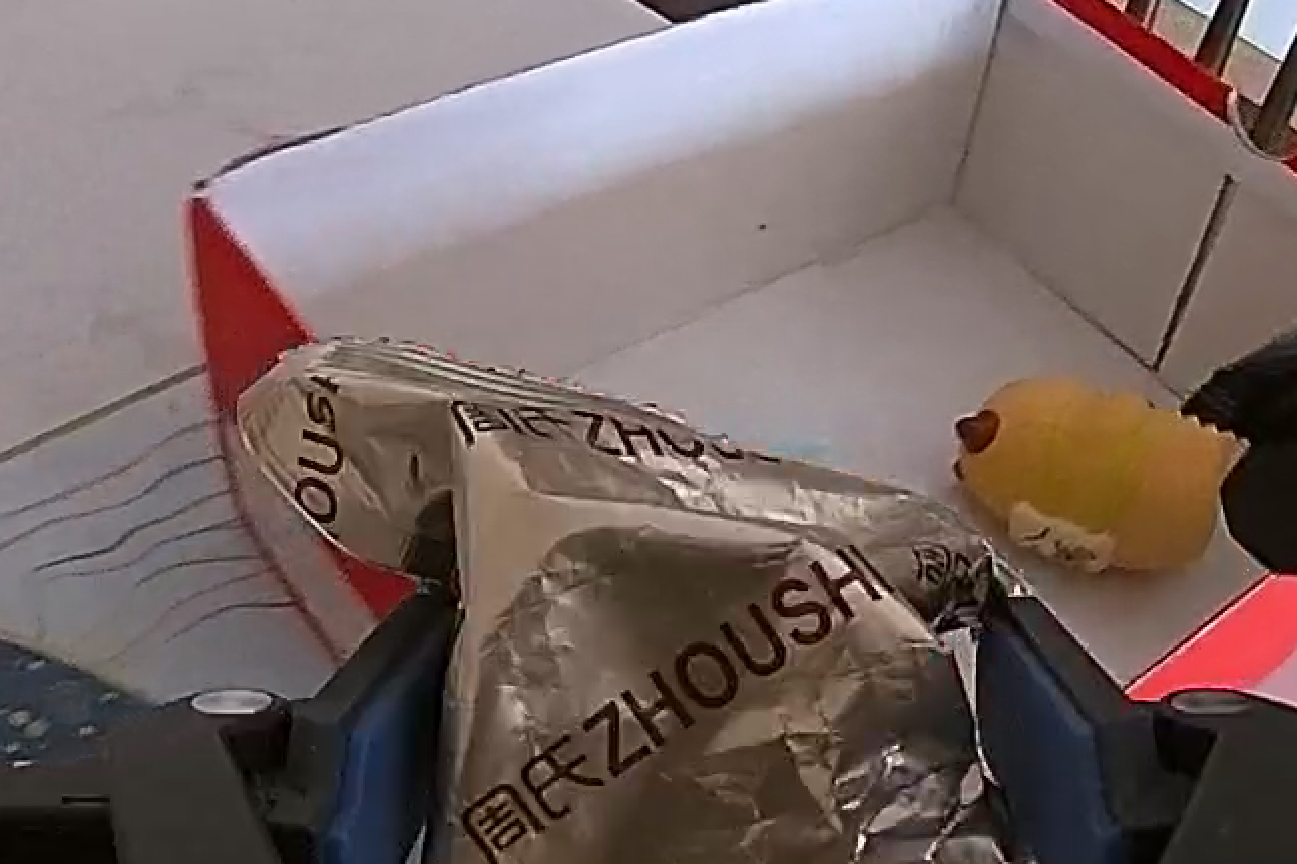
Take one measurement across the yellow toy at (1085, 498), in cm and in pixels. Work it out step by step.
Real size ≈ 5.0 cm
Endpoints: (1069, 572), (1109, 390)
Size in the image = √((1109 - 1069)² + (572 - 390)²) = 186 px
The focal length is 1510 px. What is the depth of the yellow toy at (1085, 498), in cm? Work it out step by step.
Depth = focal length · real size / size in the image = 1510 · 5.0 / 186 = 40.6 cm
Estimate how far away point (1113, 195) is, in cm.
46.4
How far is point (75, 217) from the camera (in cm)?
46.7
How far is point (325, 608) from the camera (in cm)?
34.3
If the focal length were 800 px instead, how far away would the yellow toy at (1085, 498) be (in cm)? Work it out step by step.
Depth = focal length · real size / size in the image = 800 · 5.0 / 186 = 21.5 cm
